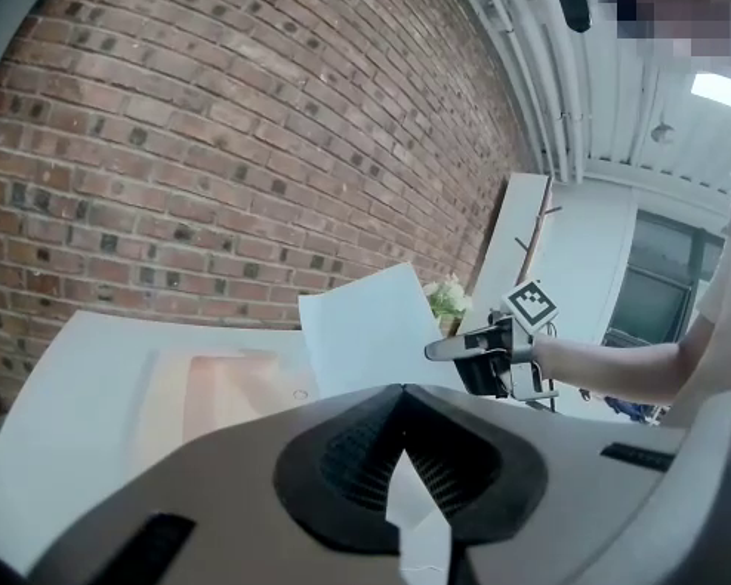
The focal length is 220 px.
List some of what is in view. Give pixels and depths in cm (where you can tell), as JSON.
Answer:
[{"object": "folder", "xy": [222, 393], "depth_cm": 37.2}, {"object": "lifted sheet", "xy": [364, 333]}]

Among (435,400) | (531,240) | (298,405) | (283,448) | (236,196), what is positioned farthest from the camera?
(531,240)

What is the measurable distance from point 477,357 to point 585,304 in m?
2.453

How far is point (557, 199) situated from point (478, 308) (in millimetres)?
1884

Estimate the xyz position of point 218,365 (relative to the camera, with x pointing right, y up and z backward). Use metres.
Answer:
(-0.295, -0.146, -0.411)

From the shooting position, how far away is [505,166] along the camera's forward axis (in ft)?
4.154

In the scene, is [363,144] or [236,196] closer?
[236,196]

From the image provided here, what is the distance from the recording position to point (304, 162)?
55.8 cm

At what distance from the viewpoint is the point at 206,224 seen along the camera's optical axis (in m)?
0.482

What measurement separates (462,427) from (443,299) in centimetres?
59.5

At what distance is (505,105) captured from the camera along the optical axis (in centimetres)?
102.5

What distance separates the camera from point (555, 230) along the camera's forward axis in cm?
184.9

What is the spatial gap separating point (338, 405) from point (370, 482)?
3.9 centimetres

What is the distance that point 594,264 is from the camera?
156.4 cm

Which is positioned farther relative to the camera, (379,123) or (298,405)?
(379,123)

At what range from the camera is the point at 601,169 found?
142.1cm

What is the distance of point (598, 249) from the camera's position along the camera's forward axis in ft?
5.020

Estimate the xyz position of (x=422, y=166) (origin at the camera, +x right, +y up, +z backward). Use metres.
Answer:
(0.223, 0.521, -0.815)
